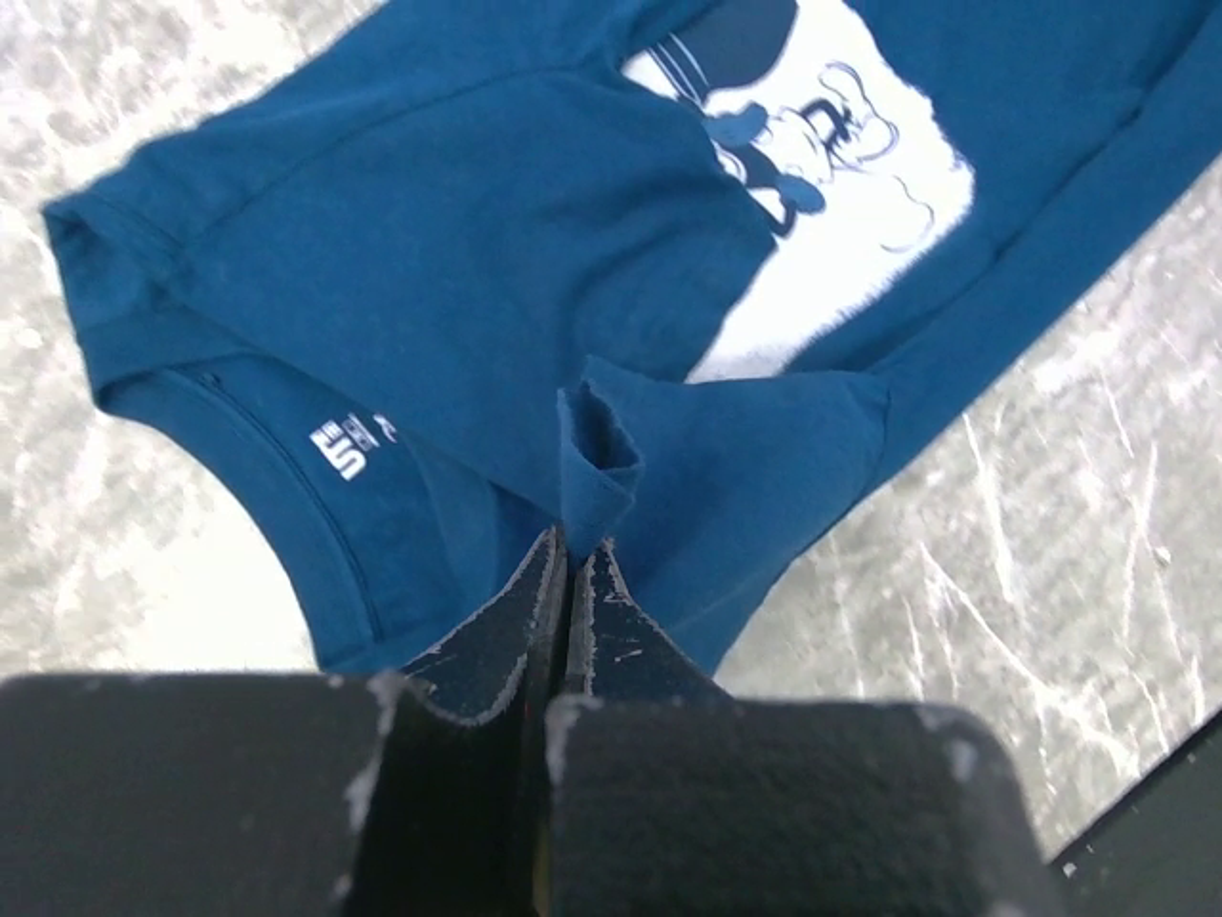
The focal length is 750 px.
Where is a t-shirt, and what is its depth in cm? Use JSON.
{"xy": [646, 276], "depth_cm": 31.4}
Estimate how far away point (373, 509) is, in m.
0.297
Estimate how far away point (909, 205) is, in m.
0.341
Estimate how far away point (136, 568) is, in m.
0.289
